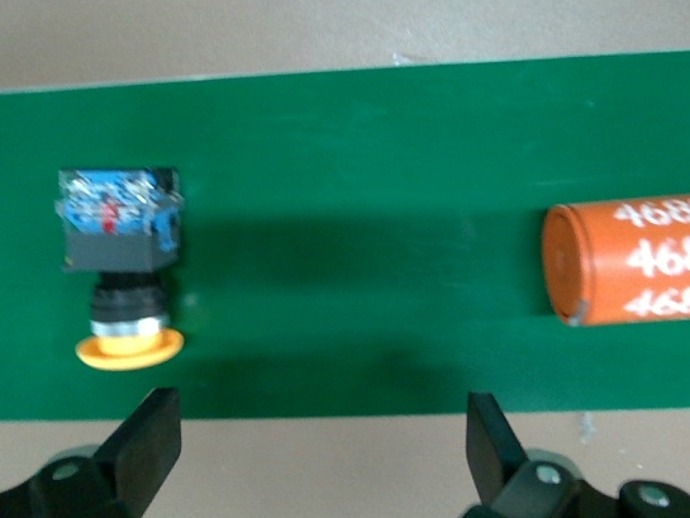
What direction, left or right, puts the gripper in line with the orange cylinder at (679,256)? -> right
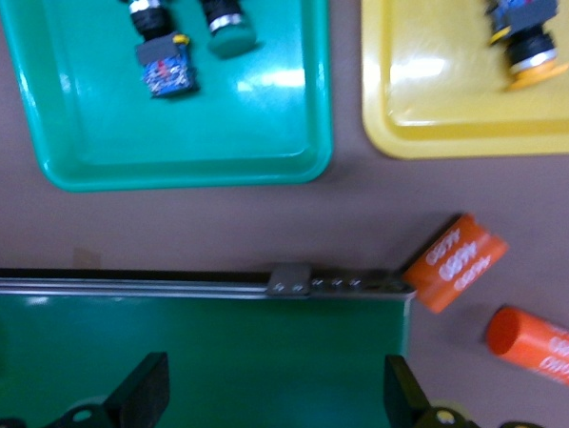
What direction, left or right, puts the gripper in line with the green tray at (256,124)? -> left
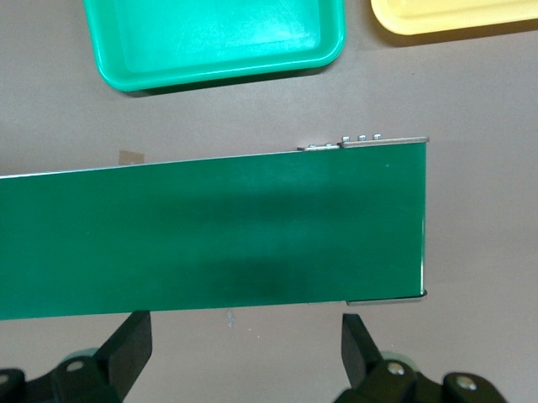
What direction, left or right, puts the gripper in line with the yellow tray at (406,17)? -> right
